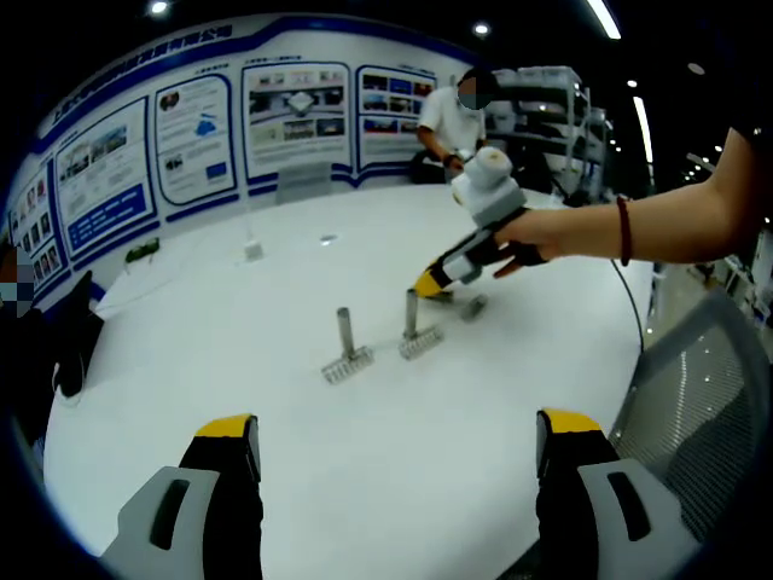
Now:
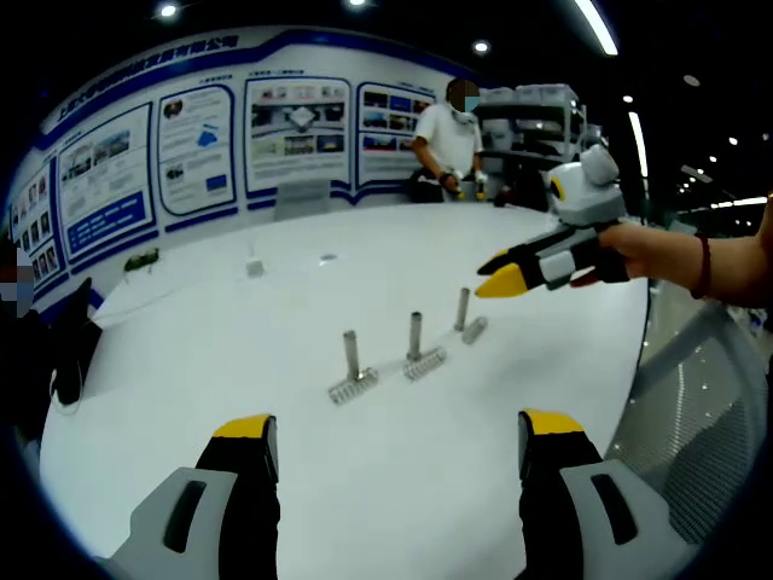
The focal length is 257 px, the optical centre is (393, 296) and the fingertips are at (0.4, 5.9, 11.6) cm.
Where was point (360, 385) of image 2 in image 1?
[354, 363]
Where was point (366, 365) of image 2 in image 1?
[361, 343]
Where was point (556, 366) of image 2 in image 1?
[556, 347]
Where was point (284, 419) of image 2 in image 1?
[277, 401]
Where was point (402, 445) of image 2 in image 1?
[397, 426]
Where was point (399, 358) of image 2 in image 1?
[394, 336]
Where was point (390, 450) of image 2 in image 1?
[384, 430]
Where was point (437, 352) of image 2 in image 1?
[434, 330]
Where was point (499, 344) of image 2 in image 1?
[498, 323]
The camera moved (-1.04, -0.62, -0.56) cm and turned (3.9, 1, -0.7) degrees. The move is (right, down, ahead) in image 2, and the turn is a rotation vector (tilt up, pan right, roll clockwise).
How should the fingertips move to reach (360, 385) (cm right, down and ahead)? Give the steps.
Same point in image 1: (354, 363)
Lens distortion: small
Without the rotation = (354, 363) rotated by (-3.9, -1, 0.7) degrees = (348, 382)
Parallax in x = 348 - 360 = -12 px
Pixels from centre = 348 - 393 = -45 px
Depth = (focal length * move right - pixels from centre * move ahead) / parallax = (257 * (-1.04) - (-45) * (-0.56)) / (-12) = (-267.28 - 25.2) / (-12) = -292.48 / (-12) = 24.4 cm
Right of the camera ≈ -3.3 cm
Down from the camera ≈ 8.8 cm
Offset = (right, down, depth) - fingertips = (-3.3, 8.8, 24.4) - (0.4, 5.9, 11.6) = (-3.7, 2.9, 12.8) cm
Would the fingertips close on that exact spot? no
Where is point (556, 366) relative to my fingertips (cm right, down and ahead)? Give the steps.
Same point in image 1: (556, 347)
Lens distortion: too large to triangulate
Estimated depth ≈ 25.9 cm
Right of the camera ≈ 19.9 cm
Down from the camera ≈ 8.6 cm
Offset = (right, down, depth) - fingertips = (19.9, 8.6, 25.9) - (0.4, 5.9, 11.6) = (19.5, 2.7, 14.3) cm
Would the fingertips close on that exact spot? no
